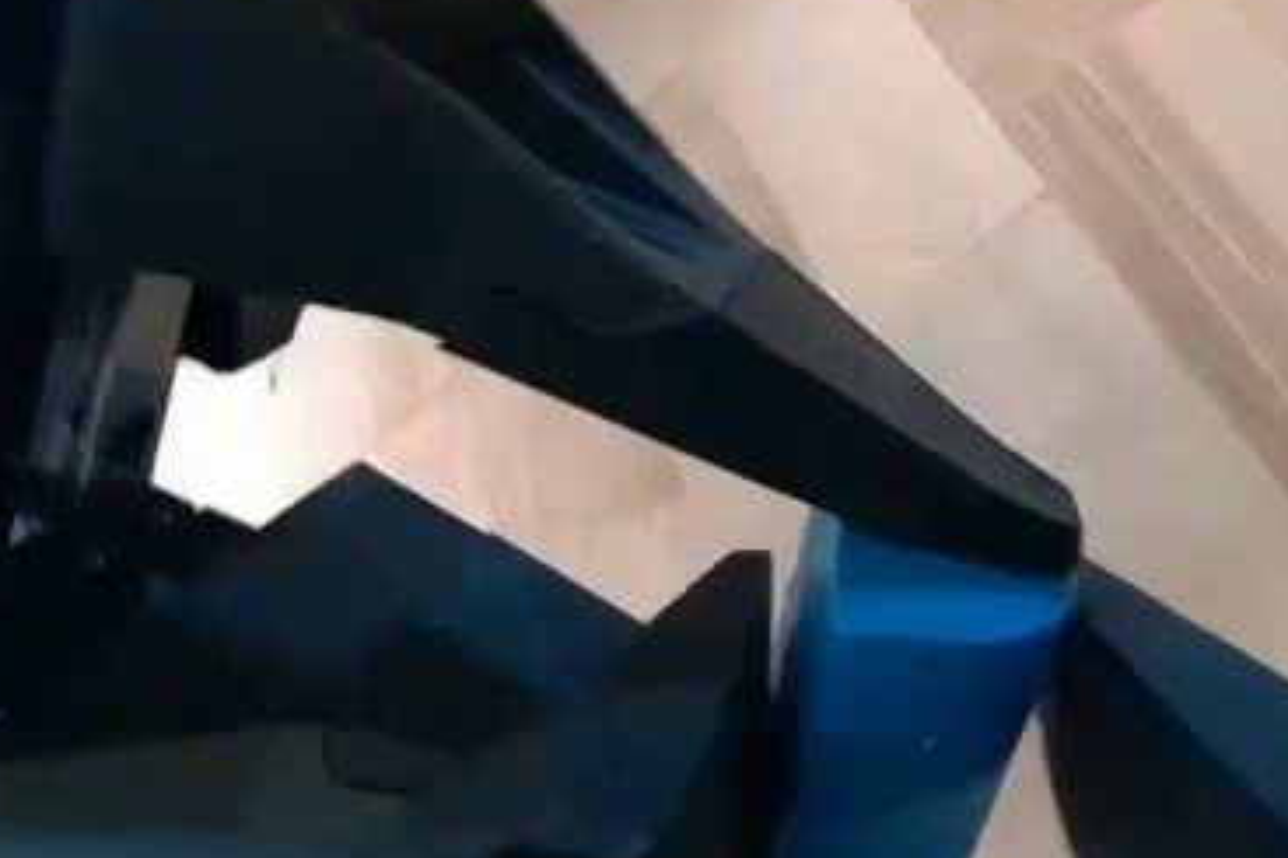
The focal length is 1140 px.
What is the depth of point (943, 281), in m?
0.221
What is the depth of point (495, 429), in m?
0.272
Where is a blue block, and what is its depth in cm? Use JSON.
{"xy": [918, 635], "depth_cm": 8.3}
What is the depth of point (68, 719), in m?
0.088
